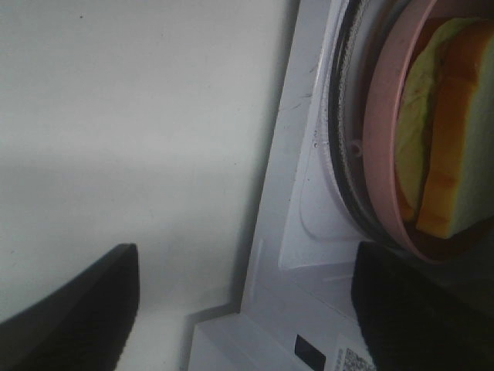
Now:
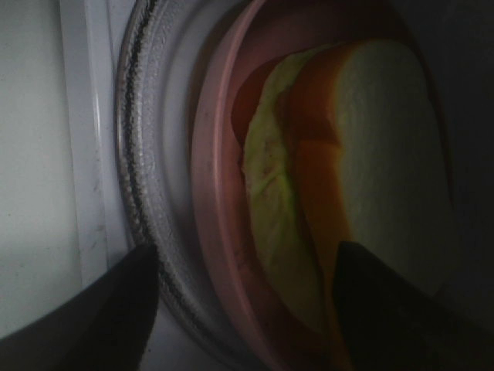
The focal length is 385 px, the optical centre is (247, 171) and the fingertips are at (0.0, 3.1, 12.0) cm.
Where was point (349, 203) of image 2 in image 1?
[470, 123]
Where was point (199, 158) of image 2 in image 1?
[387, 66]
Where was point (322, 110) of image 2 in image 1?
[472, 59]
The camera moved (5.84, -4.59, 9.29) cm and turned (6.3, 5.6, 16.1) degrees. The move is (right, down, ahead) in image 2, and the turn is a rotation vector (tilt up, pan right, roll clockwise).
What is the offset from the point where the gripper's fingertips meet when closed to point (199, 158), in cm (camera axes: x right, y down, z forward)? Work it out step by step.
In image 1: (387, 66)
Lens distortion: small
With the camera's turn undone = (387, 66) rotated by (-6.3, -5.6, -16.1) degrees = (316, 84)
Shift in x = 316 − 199 = 117 px
Pixels from centre = 316 − 247 = 69 px
Depth = (focal length × move right − pixels from centre × move ahead) / shift = (385 × 5.84 − 69 × 9.29) / 117 = (2248.4 − 641.01) / 117 = 1607.39 / 117 = 13.7 cm
Right of the camera = (x − centre x) × depth / focal length = (199 − 247) × 13.7 / 385 = -1.7 cm
Down from the camera = (y − centre y) × depth / focal length = (158 − 171) × 13.7 / 385 = -0.5 cm
From the fingertips = (right, down, depth) − fingertips = (-1.7, -0.5, 13.7) − (0.0, 3.1, 12.0) = (-1.7, -3.6, 1.7) cm
Between the fingers? no
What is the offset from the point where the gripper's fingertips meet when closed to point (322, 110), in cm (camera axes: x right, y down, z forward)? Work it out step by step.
In image 1: (472, 59)
Lens distortion: small
With the camera's turn undone = (472, 59) rotated by (-6.3, -5.6, -16.1) degrees = (388, 59)
Shift in x = 388 − 322 = 66 px
Pixels from centre = 388 − 247 = 141 px
Depth = (focal length × move right − pixels from centre × move ahead) / shift = (385 × 5.84 − 141 × 9.29) / 66 = (2248.4 − 1309.89) / 66 = 938.51 / 66 = 14.2 cm
Right of the camera = (x − centre x) × depth / focal length = (322 − 247) × 14.2 / 385 = 2.8 cm
Down from the camera = (y − centre y) × depth / focal length = (110 − 171) × 14.2 / 385 = -2.2 cm
From the fingertips = (right, down, depth) − fingertips = (2.8, -2.2, 14.2) − (0.0, 3.1, 12.0) = (2.8, -5.3, 2.2) cm
Between the fingers? no
